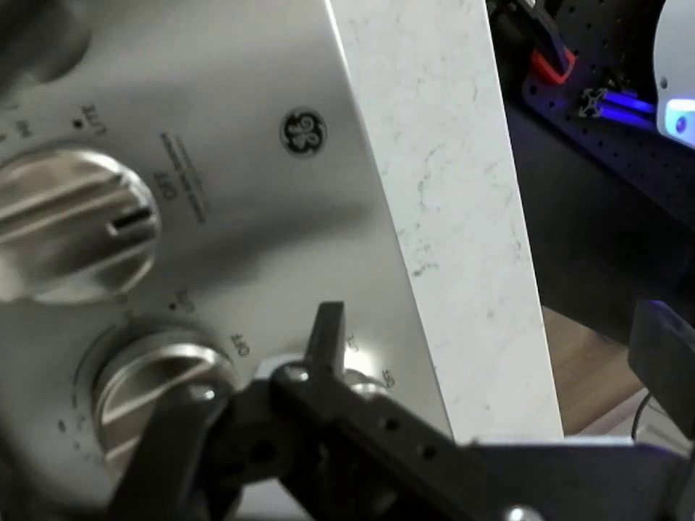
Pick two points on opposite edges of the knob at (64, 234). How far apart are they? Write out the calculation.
True span: about 4.0 cm
Edge pixels: (64, 148), (64, 303)
Span in the image = 303 - 148 = 155 px
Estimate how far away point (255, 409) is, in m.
0.111
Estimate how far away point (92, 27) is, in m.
0.147
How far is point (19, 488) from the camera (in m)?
0.171
